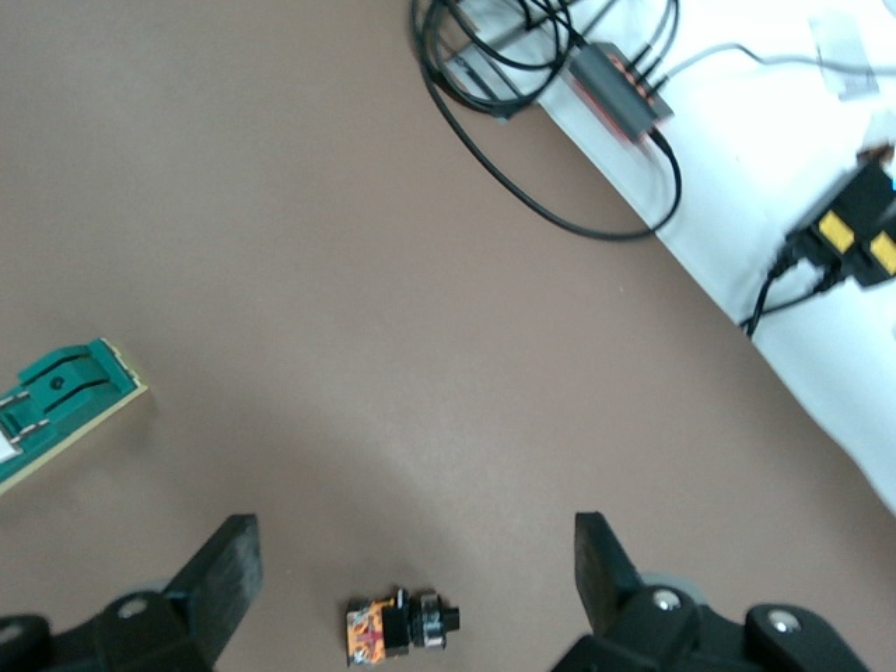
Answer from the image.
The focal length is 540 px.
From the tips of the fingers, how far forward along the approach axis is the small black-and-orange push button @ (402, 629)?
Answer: approximately 0.178 metres
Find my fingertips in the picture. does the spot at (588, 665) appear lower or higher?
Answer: lower
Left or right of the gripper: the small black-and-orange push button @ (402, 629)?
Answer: left
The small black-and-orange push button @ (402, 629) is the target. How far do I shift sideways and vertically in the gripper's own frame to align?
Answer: left: 0.020 metres, down: 0.156 metres
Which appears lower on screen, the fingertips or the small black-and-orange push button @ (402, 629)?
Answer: the small black-and-orange push button @ (402, 629)
